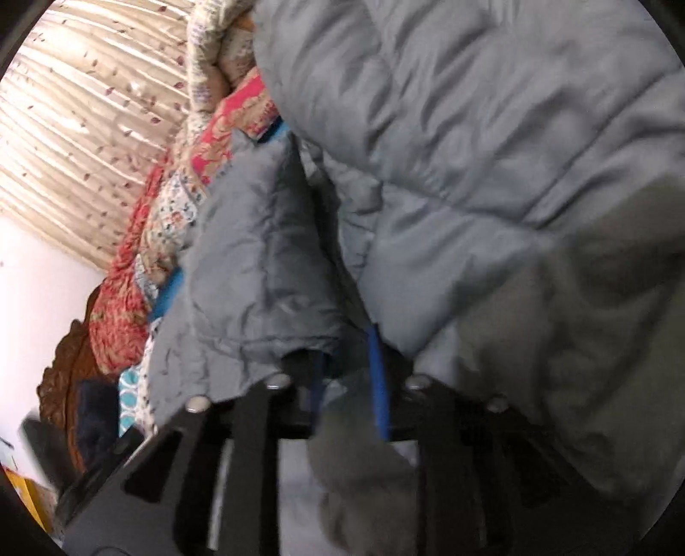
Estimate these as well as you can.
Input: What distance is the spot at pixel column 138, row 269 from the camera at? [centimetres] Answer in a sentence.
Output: The distance between the lens and the spot at pixel column 138, row 269 is 57.1 centimetres.
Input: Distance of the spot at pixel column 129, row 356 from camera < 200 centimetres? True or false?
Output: true
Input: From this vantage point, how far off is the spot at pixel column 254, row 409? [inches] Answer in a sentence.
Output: In camera coordinates, the spot at pixel column 254, row 409 has a depth of 2.6 inches.
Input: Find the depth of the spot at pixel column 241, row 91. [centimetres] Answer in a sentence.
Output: In this image, the depth of the spot at pixel column 241, row 91 is roughly 33.8 centimetres.
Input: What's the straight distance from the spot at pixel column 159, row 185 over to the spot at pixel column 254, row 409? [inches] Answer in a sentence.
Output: The distance of the spot at pixel column 159, row 185 from the spot at pixel column 254, row 409 is about 40.7 inches.
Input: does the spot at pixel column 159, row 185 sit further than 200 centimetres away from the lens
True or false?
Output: false
